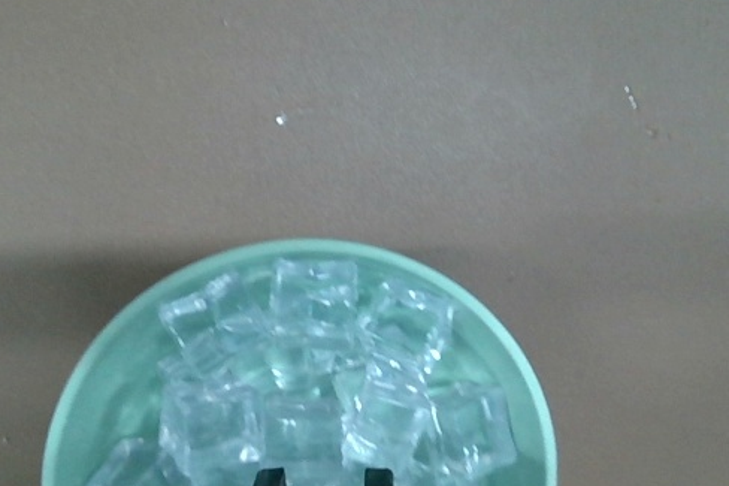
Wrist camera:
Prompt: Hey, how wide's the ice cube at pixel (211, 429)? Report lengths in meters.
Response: 0.029 meters.

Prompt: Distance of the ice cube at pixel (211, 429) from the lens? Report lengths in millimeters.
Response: 166 millimeters.

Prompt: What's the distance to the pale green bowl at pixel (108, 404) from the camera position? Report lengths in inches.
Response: 6.1 inches.

